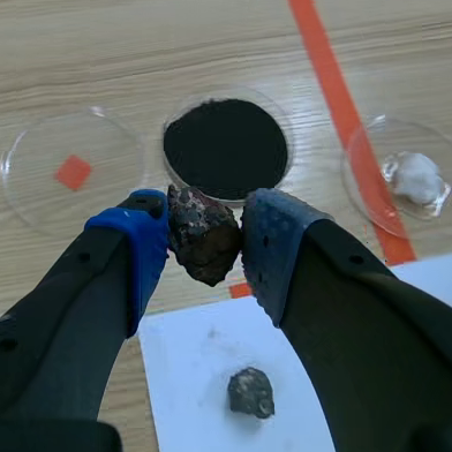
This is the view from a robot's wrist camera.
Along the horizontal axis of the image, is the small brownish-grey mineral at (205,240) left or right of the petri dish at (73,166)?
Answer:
right
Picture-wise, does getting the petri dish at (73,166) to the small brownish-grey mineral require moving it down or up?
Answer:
down
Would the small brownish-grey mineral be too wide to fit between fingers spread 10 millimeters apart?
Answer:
Yep.
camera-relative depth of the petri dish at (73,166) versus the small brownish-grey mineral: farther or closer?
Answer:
farther
